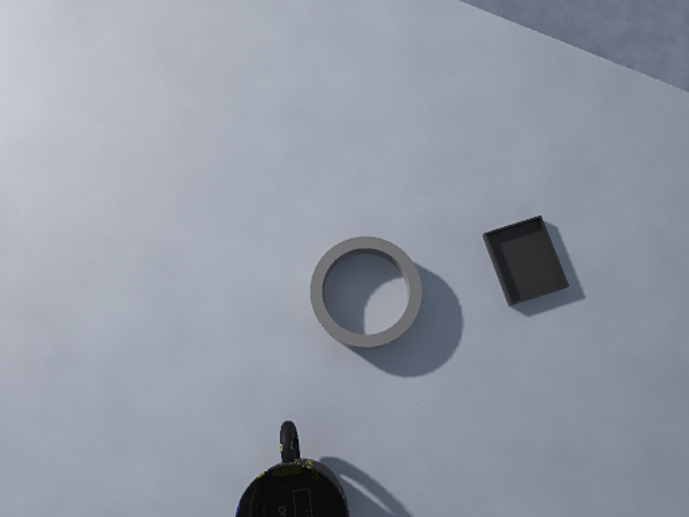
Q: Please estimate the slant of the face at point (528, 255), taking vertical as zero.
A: About 90°.
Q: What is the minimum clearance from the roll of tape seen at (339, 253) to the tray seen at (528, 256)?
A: About 0.07 m.
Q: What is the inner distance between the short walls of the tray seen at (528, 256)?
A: About 0.06 m.
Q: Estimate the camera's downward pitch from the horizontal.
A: About 78°.
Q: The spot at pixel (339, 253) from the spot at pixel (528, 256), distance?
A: About 0.17 m.
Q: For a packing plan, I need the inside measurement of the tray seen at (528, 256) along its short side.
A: About 0.05 m.
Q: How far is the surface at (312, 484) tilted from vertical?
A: About 90°.
